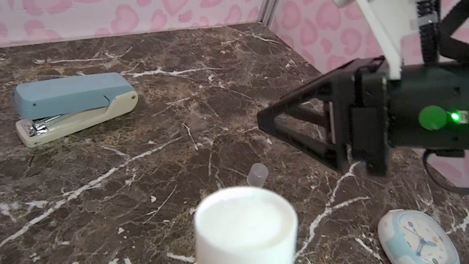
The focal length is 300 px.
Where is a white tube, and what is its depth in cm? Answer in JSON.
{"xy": [245, 219], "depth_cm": 6.8}
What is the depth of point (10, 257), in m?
0.29
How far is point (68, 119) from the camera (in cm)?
39.4
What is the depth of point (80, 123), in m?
0.41
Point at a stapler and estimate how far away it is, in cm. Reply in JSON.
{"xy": [61, 106], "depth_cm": 37.5}
